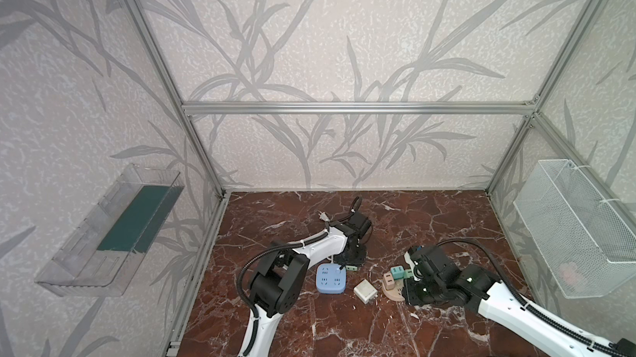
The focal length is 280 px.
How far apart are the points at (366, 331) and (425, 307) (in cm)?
20.5
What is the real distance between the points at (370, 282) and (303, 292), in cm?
22.4
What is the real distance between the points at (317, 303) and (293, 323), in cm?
9.4
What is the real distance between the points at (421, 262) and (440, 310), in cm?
37.9
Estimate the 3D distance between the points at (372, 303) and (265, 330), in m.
0.407
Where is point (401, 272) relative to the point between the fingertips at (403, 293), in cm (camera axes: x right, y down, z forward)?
1.8, -3.5, 11.3
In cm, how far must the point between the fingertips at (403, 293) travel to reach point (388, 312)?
14.2
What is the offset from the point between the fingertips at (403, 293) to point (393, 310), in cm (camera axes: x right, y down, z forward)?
-0.6, 8.6, 11.3
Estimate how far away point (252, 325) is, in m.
0.601
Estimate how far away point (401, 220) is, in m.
1.141
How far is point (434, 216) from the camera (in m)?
1.155
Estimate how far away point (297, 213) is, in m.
1.166
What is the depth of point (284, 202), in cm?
120.8
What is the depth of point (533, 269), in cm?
101.9
